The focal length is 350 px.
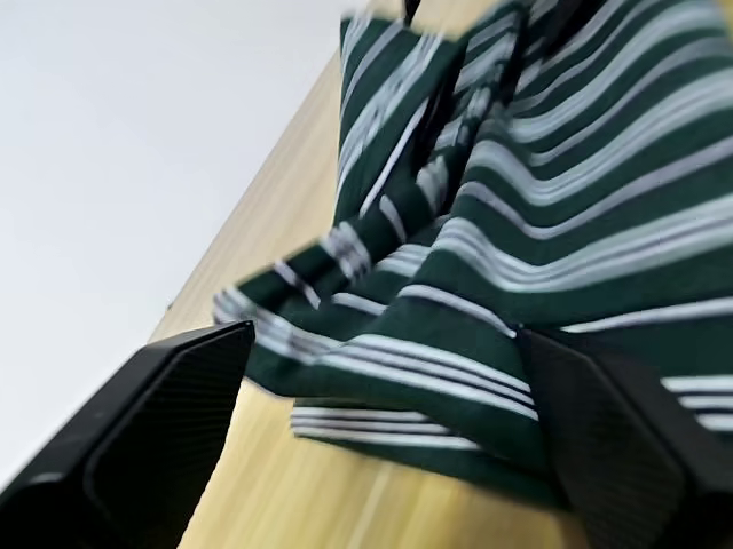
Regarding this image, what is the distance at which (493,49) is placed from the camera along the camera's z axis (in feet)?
0.598

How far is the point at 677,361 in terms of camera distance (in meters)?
0.074

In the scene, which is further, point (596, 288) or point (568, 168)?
point (568, 168)

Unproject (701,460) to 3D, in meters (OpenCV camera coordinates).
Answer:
(0.045, 0.022, 0.046)

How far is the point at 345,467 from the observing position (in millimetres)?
135

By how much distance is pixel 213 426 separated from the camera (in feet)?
0.257

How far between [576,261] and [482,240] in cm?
2.9

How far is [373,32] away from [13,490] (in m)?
0.238

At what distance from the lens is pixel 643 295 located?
0.301ft

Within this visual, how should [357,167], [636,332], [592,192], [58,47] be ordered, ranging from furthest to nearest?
[58,47] → [357,167] → [592,192] → [636,332]

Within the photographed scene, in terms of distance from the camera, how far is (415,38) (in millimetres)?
190

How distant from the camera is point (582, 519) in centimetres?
7.0

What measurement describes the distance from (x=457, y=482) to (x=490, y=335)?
0.044 meters

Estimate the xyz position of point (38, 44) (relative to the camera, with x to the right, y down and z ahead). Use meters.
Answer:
(-0.617, -0.466, 0.618)

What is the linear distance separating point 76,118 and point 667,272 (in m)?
0.932

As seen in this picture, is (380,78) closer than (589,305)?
No

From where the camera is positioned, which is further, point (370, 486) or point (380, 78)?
point (380, 78)

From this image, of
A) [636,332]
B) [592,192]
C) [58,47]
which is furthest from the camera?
[58,47]

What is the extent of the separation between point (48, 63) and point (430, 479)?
95.2 centimetres

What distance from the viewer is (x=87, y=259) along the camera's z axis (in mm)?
698

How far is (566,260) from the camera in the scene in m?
0.108

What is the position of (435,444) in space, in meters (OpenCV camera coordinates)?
(0.020, 0.046, 0.107)

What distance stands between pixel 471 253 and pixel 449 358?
0.038 m
